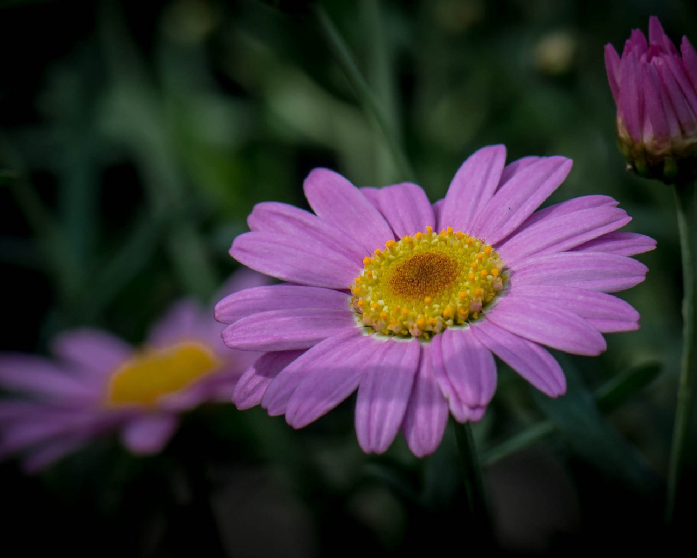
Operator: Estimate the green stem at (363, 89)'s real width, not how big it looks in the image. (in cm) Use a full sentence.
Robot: The true width of the green stem at (363, 89) is 0.2 cm.
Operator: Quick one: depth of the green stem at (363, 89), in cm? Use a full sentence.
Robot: Along the camera's viewing axis, the green stem at (363, 89) is 14.5 cm out.
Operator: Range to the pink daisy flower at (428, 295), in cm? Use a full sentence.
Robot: From the viewpoint of this photo, the pink daisy flower at (428, 295) is 12.9 cm away.
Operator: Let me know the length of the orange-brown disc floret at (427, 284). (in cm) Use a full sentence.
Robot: In the real world, the longest dimension of the orange-brown disc floret at (427, 284) is about 1.7 cm.
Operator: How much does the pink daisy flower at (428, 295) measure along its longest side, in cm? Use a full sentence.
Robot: The length of the pink daisy flower at (428, 295) is about 4.6 cm.
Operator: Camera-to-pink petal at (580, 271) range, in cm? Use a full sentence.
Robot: Measured from the camera, the pink petal at (580, 271) is 11.9 cm away.
